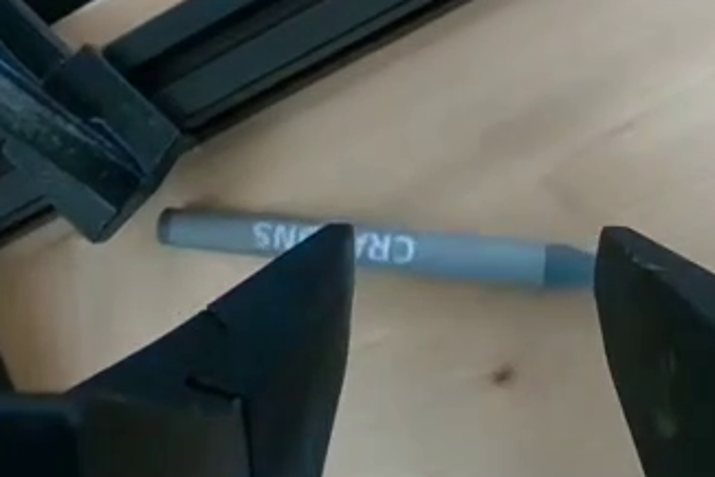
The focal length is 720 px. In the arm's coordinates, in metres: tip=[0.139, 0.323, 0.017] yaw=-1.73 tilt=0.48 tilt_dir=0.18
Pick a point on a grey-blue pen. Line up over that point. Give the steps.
Grey-blue pen: at (465, 258)
Spot straight below the gripper: (492, 251)
Error right in the picture ≈ -0.005 m
Error up in the picture ≈ -0.002 m
Picture right, in the arm's axes = (cos(yaw), sin(yaw)) = (cos(-1.73), sin(-1.73)) = (-0.159, -0.987)
Picture up, in the arm's axes = (-sin(yaw), cos(yaw)) = (0.987, -0.159)
Move = error right × picture right + error up × picture up = -0.005 × (-0.159, -0.987) + (-0.002) × (0.987, -0.159) = (-0.001, 0.005) m
Goal = tip + move = (0.139, 0.323) + (-0.001, 0.005) = (0.138, 0.328) m
Length of the move = √((-0.001)² + 0.005²) = 0.005 m
Lined up before the move (within 0.02 m)? 0.005 < 0.02, so yes
